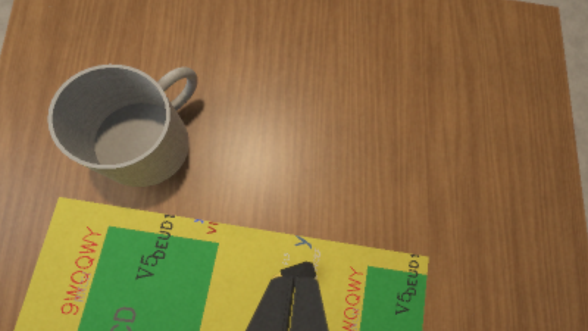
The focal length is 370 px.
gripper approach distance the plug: 18.3 centimetres
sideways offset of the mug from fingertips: left by 20.6 centimetres
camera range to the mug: 37.6 centimetres
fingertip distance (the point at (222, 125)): 31.6 centimetres
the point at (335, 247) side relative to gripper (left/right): right
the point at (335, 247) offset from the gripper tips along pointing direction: 21.0 centimetres
